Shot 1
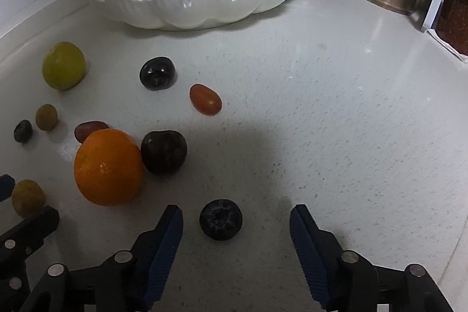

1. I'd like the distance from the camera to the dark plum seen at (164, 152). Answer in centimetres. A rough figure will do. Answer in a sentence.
Relative to the camera, the dark plum seen at (164, 152) sits at a depth of 13 centimetres.
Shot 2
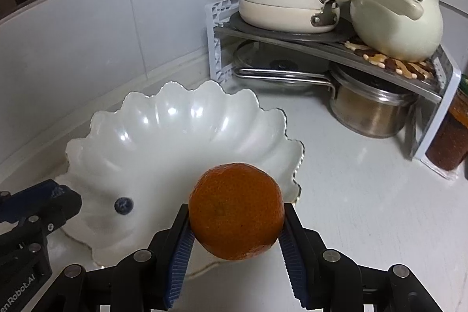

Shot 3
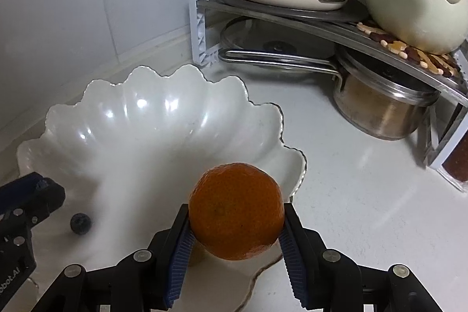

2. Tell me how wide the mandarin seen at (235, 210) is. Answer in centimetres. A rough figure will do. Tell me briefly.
The mandarin seen at (235, 210) is approximately 4 centimetres in width.
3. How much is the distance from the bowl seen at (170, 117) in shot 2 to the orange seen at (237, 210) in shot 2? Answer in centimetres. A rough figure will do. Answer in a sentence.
The vector from the bowl seen at (170, 117) in shot 2 to the orange seen at (237, 210) in shot 2 has a length of 28 centimetres.
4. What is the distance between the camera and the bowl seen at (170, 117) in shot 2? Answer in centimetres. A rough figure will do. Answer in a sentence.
From the lens, the bowl seen at (170, 117) in shot 2 is about 35 centimetres away.
